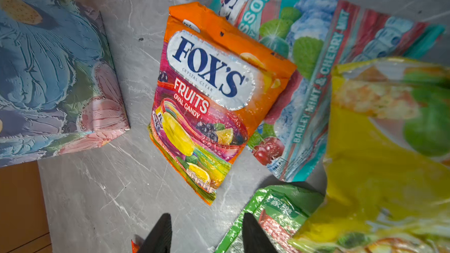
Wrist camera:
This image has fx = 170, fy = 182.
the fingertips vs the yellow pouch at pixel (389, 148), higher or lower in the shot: lower
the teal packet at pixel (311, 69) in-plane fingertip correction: right: 0.070 metres / up: 0.068 metres
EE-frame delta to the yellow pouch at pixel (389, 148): right: 0.091 metres / up: 0.040 metres / forward: 0.009 metres
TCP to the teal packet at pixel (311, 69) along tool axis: 0.057 metres
